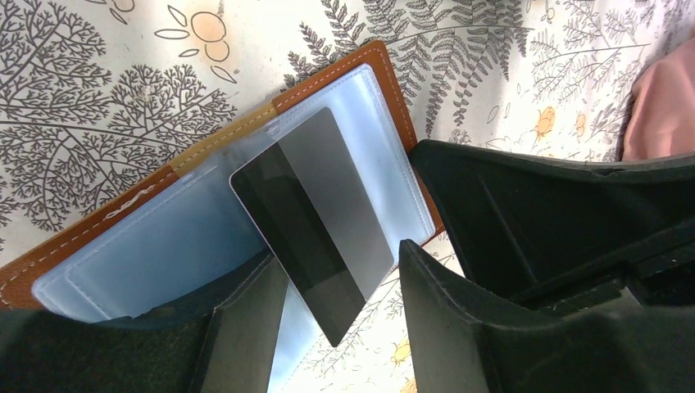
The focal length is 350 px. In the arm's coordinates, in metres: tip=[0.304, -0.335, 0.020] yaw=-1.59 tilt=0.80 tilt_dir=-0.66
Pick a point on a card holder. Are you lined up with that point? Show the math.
Card holder: pixel (187, 237)
Spot straight below the gripper: (343, 244)
Error right in the picture: about -0.059 m
Error up in the picture: about 0.014 m
Picture right, in the arm's axes = (cos(yaw), sin(yaw)) = (cos(-1.59), sin(-1.59)) = (-0.019, -1.000)
Picture up, in the arm's axes = (-sin(yaw), cos(yaw)) = (1.000, -0.019)
Move = error right * picture right + error up * picture up = -0.059 * (-0.019, -1.000) + 0.014 * (1.000, -0.019) = (0.015, 0.059) m
New position = tip + move = (0.304, -0.335) + (0.015, 0.059) = (0.319, -0.276) m
Length of the move = sqrt(0.015^2 + 0.059^2) = 0.061 m
Lined up (within 0.02 m)? 0.061 >= 0.02, so no
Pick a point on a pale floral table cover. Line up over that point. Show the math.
Pale floral table cover: pixel (131, 74)
Spot straight below the gripper: (343, 244)
Error right in the picture: about -0.068 m
Error up in the picture: about 0.067 m
Picture right, in the arm's axes = (cos(yaw), sin(yaw)) = (cos(-1.59), sin(-1.59)) = (-0.019, -1.000)
Picture up, in the arm's axes = (-sin(yaw), cos(yaw)) = (1.000, -0.019)
Move = error right * picture right + error up * picture up = -0.068 * (-0.019, -1.000) + 0.067 * (1.000, -0.019) = (0.068, 0.067) m
New position = tip + move = (0.304, -0.335) + (0.068, 0.067) = (0.372, -0.268) m
Length of the move = sqrt(0.068^2 + 0.067^2) = 0.095 m
Lined up to begin with (within 0.02 m)? 0.095 >= 0.02, so no
